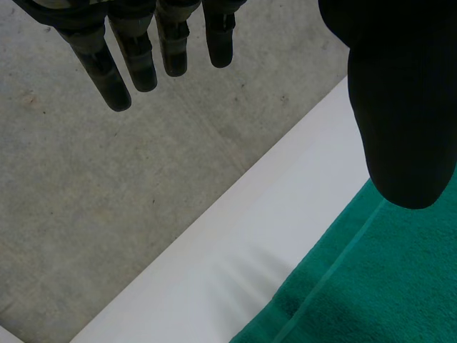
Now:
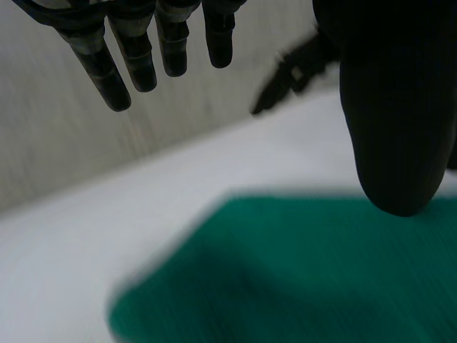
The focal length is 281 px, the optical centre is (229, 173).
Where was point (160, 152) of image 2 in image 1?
[257, 158]
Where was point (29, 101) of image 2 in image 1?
[139, 153]
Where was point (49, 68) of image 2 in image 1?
[144, 119]
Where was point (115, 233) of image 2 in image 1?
[285, 237]
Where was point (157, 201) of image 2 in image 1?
[301, 196]
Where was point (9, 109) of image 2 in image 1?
[127, 167]
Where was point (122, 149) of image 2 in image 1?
[224, 168]
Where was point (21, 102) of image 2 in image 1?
[133, 157]
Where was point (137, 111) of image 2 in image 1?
[225, 127]
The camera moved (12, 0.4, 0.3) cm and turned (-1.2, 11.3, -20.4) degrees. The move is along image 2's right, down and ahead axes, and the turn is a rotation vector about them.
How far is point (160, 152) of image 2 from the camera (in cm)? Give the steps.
In image 1: (257, 158)
Lens distortion: small
Without the rotation = (257, 158) rotated by (1.2, -11.3, 20.4) degrees = (207, 153)
Disparity in x = 207 − 160 = 47 px
Pixels from centre = 207 − 229 = -22 px
Depth = (focal length × move right − pixels from centre × move ahead) ÷ disparity = (281 × 12 − (-22) × 0.3) ÷ 47 = (3372 − (-6.6)) ÷ 47 = 3378.6 ÷ 47 = 71.9 cm
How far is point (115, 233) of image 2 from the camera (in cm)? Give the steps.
In image 1: (285, 237)
Lens distortion: small
Without the rotation = (285, 237) rotated by (1.2, -11.3, 20.4) degrees = (206, 236)
Disparity in x = 206 − 115 = 91 px
Pixels from centre = 206 − 229 = -23 px
Depth = (focal length × move right − pixels from centre × move ahead) ÷ disparity = (281 × 12 − (-23) × 0.3) ÷ 91 = (3372 − (-6.9)) ÷ 91 = 3378.9 ÷ 91 = 37.1 cm
